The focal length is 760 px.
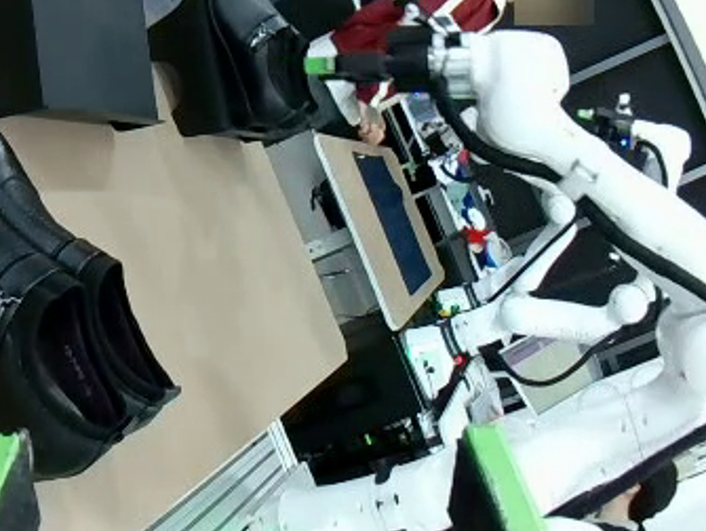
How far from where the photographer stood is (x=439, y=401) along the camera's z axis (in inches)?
86.66

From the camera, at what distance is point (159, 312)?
759mm

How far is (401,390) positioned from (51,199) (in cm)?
154.6

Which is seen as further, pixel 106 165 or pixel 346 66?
pixel 346 66

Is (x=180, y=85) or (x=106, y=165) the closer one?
(x=106, y=165)

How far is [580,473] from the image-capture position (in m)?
0.90

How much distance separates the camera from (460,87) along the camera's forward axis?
96.4 centimetres

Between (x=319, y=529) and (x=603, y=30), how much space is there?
4036 mm

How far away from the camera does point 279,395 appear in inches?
37.95

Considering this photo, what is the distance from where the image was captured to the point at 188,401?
74.9 cm

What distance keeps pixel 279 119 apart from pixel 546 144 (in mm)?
363

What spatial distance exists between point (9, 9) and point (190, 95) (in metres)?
0.40

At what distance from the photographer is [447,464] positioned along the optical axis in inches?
41.89

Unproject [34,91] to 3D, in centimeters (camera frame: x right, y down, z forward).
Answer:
(-26.5, -14.6, 59.0)

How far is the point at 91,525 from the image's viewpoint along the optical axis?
0.54 m

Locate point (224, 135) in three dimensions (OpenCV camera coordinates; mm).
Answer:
(-181, -184, 1064)

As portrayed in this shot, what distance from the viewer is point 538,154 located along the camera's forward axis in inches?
35.30

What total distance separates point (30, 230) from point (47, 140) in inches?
7.46

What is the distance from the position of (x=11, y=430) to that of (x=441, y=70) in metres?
0.71

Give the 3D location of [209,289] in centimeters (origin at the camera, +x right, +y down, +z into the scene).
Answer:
(-16.8, 2.9, 88.8)
